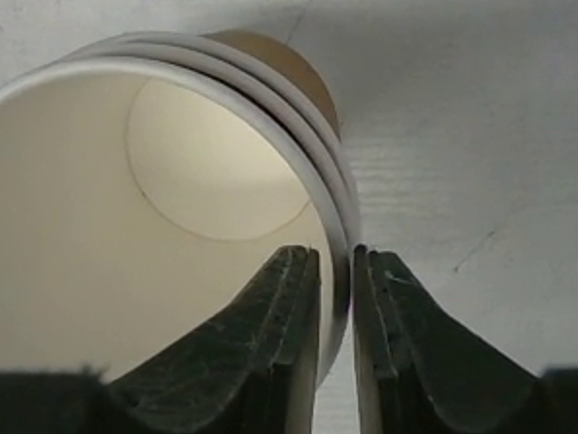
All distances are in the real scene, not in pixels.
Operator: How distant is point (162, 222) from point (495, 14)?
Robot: Approx. 4.8 inches
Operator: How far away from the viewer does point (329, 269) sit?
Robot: Approx. 6.0 inches
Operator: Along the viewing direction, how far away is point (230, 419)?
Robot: Approx. 2.5 inches
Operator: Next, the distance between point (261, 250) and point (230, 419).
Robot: Approx. 6.7 inches
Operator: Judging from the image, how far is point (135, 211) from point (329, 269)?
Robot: Approx. 3.6 inches
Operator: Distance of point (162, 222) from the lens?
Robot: Approx. 9.2 inches
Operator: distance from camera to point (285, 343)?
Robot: Approx. 3.7 inches
